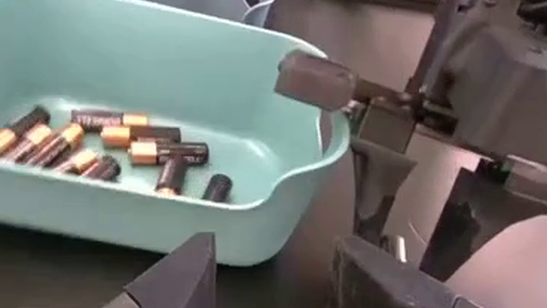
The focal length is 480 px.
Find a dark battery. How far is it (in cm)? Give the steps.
Pixel: (150, 154)
Edges: (130, 153), (208, 153)
Size in pixels = 208 - 130 = 78 px
Physical size: about 5.3 cm
Depth = focal length * physical size / size in pixels = 480 * 5.3 / 78 = 32.6 cm
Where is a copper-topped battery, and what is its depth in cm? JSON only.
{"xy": [2, 139], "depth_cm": 31.1}
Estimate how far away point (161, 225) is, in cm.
24.8
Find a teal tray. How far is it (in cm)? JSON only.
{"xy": [82, 48], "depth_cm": 33.9}
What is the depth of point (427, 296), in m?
0.074
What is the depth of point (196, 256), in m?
0.090
